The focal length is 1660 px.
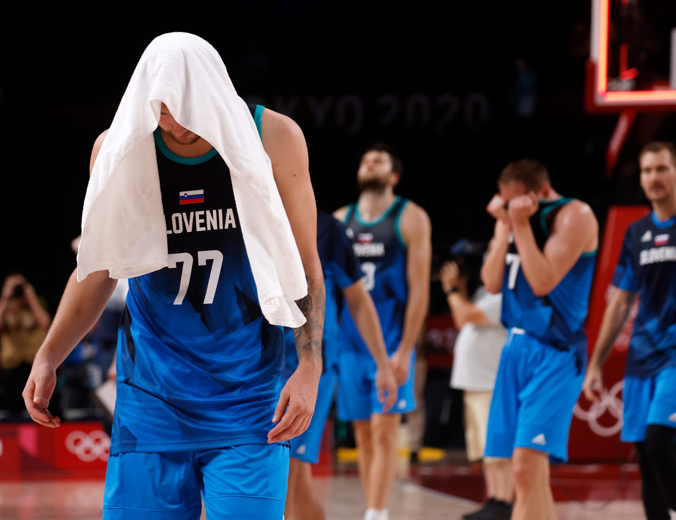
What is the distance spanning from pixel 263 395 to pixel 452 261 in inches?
455

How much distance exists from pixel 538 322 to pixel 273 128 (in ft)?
14.4

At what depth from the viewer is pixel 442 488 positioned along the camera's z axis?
569 inches

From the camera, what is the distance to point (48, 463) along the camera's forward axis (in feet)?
54.0

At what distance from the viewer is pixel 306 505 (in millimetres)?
8172

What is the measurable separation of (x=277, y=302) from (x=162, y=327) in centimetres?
39

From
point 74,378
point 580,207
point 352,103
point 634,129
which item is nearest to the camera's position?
point 580,207

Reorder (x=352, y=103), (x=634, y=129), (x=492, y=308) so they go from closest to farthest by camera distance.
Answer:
(x=492, y=308), (x=634, y=129), (x=352, y=103)

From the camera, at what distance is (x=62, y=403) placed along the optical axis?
19.2 meters

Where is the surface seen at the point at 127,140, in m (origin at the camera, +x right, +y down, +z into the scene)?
(-0.50, -0.28, 3.95)

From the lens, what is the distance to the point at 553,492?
14211 millimetres

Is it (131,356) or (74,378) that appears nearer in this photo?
(131,356)

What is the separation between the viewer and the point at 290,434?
389 cm

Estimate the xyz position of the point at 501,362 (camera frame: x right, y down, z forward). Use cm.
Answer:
(85, 53, 865)

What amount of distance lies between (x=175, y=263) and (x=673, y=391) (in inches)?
189

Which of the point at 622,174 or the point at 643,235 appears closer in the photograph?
the point at 643,235

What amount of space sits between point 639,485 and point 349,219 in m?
4.65

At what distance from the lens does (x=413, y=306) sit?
10.9 metres

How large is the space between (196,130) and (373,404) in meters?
6.99

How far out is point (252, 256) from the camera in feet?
12.9

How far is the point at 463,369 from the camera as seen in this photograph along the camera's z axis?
14203 mm

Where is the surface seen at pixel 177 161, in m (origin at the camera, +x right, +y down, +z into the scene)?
(-0.41, -0.25, 4.23)

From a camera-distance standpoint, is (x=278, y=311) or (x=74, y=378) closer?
(x=278, y=311)
